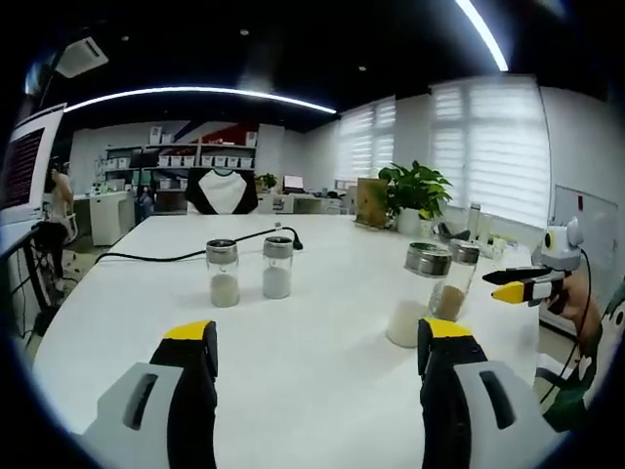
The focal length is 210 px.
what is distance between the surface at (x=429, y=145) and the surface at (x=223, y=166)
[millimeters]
4145 millimeters
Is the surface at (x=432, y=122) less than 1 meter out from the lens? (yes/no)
no
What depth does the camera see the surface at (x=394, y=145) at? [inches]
110.6 inches
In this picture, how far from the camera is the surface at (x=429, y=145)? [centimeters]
228.9 centimeters
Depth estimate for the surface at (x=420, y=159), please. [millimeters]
2447 millimeters
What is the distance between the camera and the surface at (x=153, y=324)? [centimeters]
17.6 centimeters
